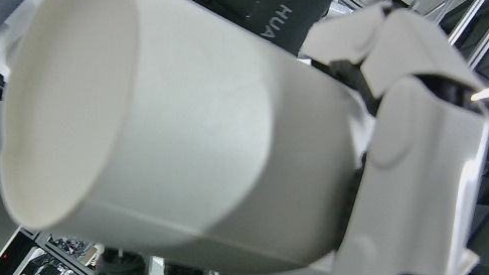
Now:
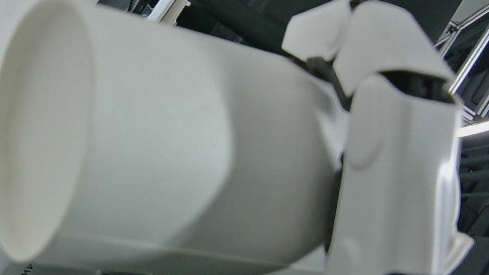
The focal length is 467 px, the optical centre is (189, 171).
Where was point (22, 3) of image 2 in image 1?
out of view
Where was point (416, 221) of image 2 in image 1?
moved
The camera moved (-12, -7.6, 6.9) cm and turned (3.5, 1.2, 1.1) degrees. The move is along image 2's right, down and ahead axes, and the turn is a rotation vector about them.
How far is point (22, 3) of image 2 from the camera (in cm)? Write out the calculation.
In image 1: out of view, so can't triangulate
Estimated depth: about 33.5 cm
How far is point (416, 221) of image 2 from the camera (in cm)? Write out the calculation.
In image 1: it moved, so can't triangulate
Estimated depth: about 7.5 cm
